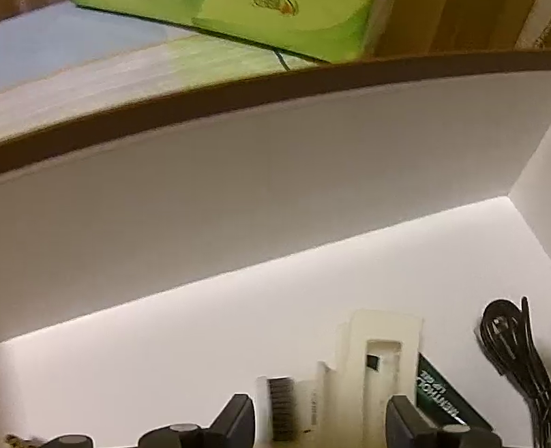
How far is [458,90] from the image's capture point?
196 millimetres

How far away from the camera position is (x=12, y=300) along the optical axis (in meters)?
0.20

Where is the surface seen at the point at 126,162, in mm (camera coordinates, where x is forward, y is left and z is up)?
(165, 50, 21)

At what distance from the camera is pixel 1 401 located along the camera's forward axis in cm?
20.1

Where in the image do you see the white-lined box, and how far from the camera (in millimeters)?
(210, 204), 199 millimeters

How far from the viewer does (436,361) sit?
22.7 centimetres

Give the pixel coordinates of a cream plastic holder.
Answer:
[378, 367]

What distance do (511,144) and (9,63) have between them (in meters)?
0.36

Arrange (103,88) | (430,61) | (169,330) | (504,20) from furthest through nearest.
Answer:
1. (504,20)
2. (103,88)
3. (169,330)
4. (430,61)

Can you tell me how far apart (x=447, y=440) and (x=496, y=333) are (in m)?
0.15

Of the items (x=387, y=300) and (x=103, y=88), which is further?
(x=103, y=88)

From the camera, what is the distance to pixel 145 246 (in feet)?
0.67

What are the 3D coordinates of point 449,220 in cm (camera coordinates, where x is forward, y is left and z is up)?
(27.7, -9.8, 0.3)

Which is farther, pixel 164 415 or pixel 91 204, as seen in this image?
pixel 164 415

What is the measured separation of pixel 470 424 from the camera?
20.0 centimetres

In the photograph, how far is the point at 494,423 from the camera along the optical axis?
0.21 metres

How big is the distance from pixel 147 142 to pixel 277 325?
111 mm

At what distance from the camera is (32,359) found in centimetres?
21.4

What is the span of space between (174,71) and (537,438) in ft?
1.05
